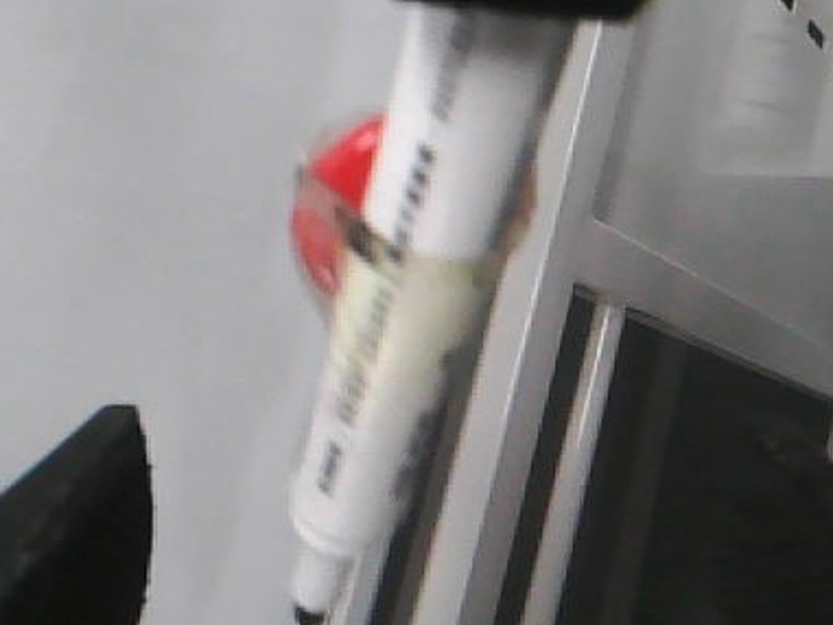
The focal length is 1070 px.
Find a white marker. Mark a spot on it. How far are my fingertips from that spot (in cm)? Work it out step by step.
Where the fingertips would meet: at (434, 487), depth ≈ 11.6 cm
White marker: at (477, 71), depth ≈ 9.1 cm
Forward = object depth − fingertip depth = 9.1 − 11.6 = -2.5 cm
Right of the fingertips ≈ 0.4 cm
Down from the fingertips ≈ -4.2 cm
Total distance = √(forward² + right² + down²) = √((-2.5)² + 0.4² + (-4.2)²) = 4.9 cm
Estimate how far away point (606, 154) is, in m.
0.324
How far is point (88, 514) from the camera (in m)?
0.095
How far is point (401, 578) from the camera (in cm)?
26.4
